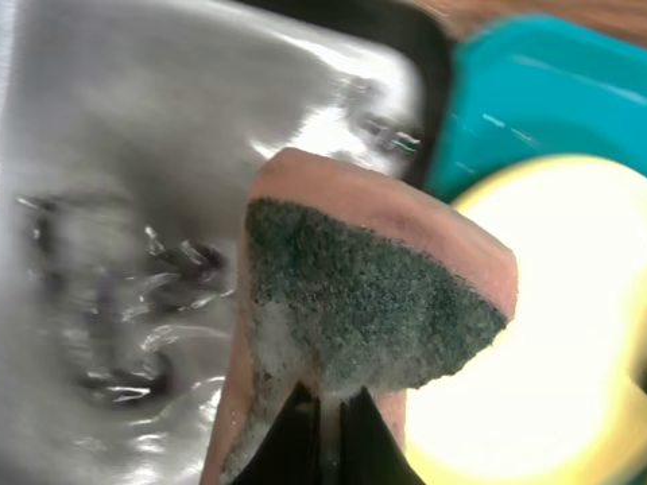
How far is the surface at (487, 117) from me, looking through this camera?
Approximately 21.1 centimetres.
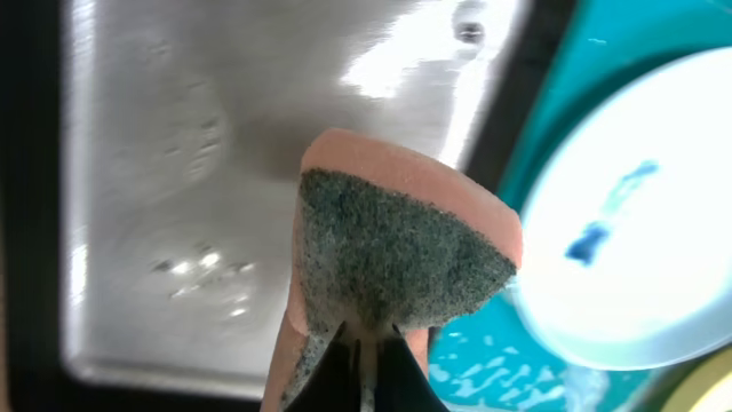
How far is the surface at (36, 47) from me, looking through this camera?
Approximately 13.3 centimetres.
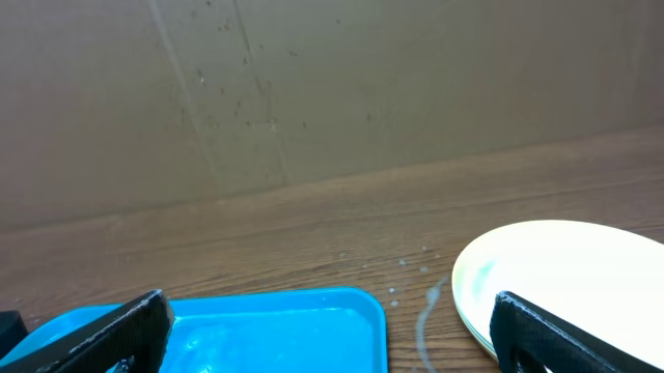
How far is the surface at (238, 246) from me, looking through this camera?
Approximately 49.7 centimetres.
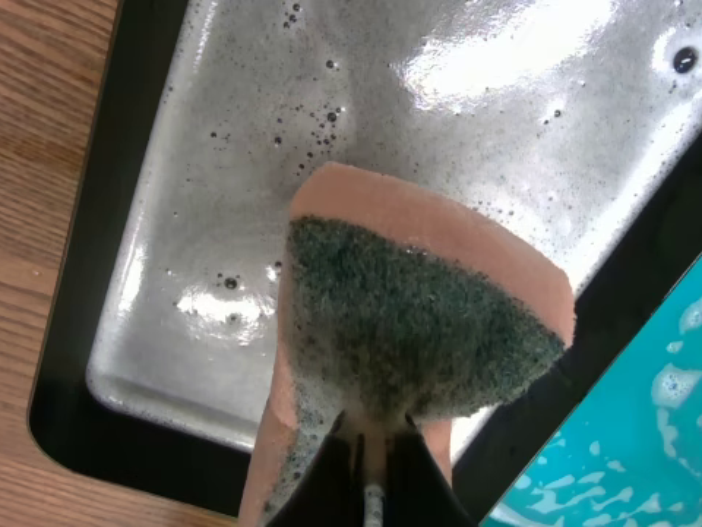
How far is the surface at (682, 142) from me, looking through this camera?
Approximately 16.3 centimetres.
